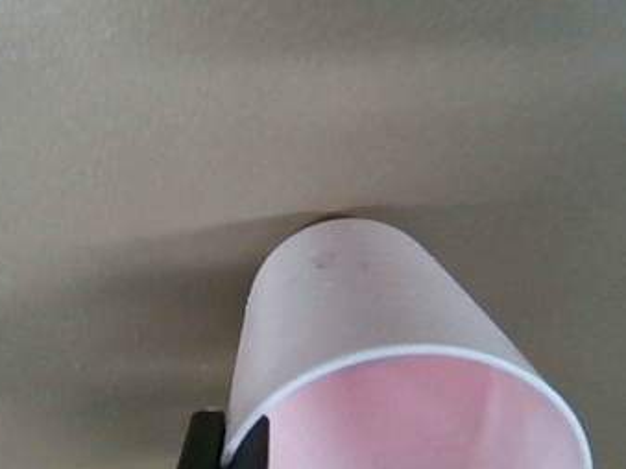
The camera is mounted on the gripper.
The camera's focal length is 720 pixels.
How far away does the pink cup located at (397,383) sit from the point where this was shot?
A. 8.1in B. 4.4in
A
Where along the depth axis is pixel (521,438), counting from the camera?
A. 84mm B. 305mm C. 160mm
C
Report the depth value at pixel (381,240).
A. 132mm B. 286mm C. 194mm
C
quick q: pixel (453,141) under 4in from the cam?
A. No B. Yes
A
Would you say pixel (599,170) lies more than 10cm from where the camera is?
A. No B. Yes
B
